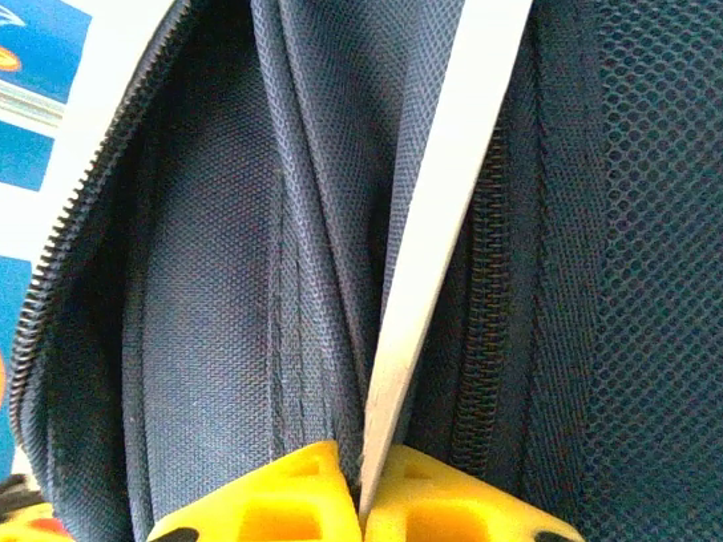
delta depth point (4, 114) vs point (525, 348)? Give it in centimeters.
70.2 centimeters
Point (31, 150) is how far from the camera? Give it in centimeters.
81.4 centimeters
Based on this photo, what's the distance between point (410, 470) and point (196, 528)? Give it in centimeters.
3.2 centimeters
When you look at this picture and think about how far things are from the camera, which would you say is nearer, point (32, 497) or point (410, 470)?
point (410, 470)
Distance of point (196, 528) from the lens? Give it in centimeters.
6.2 centimeters
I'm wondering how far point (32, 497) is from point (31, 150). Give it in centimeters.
72.1 centimeters
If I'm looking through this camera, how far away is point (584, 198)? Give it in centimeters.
8.9 centimeters
